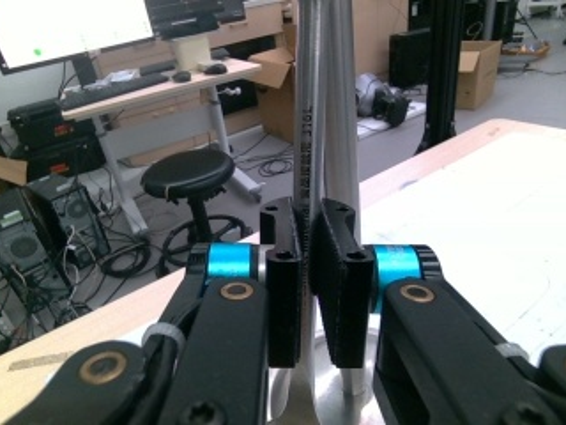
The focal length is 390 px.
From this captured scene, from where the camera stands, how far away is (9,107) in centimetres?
255.9

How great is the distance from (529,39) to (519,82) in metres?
1.098

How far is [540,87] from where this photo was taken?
2.936m

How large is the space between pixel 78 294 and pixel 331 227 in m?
1.703

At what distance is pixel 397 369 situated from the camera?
69mm

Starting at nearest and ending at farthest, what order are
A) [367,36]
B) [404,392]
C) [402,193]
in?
[404,392]
[402,193]
[367,36]

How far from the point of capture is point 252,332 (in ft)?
0.193

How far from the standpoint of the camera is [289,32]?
9.088 ft

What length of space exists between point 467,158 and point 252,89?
2.462 m

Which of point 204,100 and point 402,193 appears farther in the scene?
point 204,100

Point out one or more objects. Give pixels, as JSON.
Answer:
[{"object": "shank", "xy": [305, 133]}]

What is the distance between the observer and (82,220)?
1.593 metres

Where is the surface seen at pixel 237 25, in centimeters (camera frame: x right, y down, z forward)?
(-31.6, -129.2, 263.8)

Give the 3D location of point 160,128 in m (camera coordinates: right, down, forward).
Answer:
(-0.657, -0.447, 2.017)

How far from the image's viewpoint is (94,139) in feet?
8.616

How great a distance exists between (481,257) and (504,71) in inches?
144.22

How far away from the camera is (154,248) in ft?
5.737

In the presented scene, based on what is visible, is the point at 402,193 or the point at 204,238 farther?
the point at 204,238
